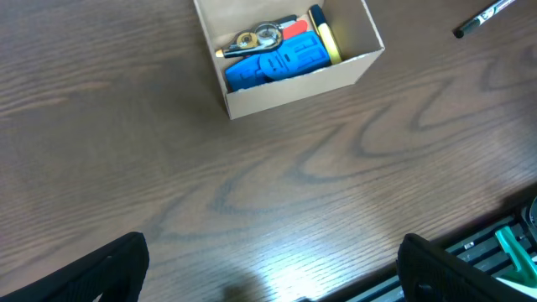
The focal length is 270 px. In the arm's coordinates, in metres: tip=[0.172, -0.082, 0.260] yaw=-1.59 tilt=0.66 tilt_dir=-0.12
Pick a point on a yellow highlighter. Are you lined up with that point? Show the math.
Yellow highlighter: pixel (317, 18)
Going straight down, the gripper lands at: (253, 217)
Gap right in the image ~ 0.087 m
Gap up in the image ~ 0.286 m
Image right, in the arm's axes = (cos(yaw), sin(yaw)) = (cos(-1.59), sin(-1.59)) = (-0.019, -1.000)
Image up, in the arm's axes = (-sin(yaw), cos(yaw)) = (1.000, -0.019)
Move = gap right * image right + gap up * image up = 0.087 * (-0.019, -1.000) + 0.286 * (1.000, -0.019) = (0.284, -0.092) m
Target = tip + move = (0.172, -0.082) + (0.284, -0.092) = (0.456, -0.174) m
Length of the move = sqrt(0.284**2 + (-0.092)**2) = 0.299 m
Lined up (within 0.02 m)? 0.299 >= 0.02, so no
